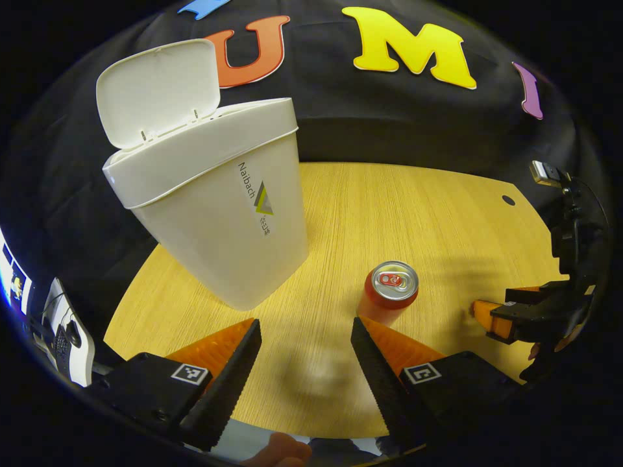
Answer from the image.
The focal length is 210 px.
1. So how far away from us is point x=241, y=163 in this picture? (in inches)
~6.6 in
2. Distance, point x=241, y=163 to point x=196, y=290? (in inches)
~10.8 in
3. Estimate the camera's range to point x=280, y=119. (in inches)
~6.8 in
4. In three-dimensional space, how far apart are point x=302, y=371 and point x=337, y=355? (in inches)
~2.1 in
5. camera to point x=337, y=355 distance pls
(in inches)
~9.0 in
6. depth from camera for point x=302, y=371
(in inches)
~8.4 in
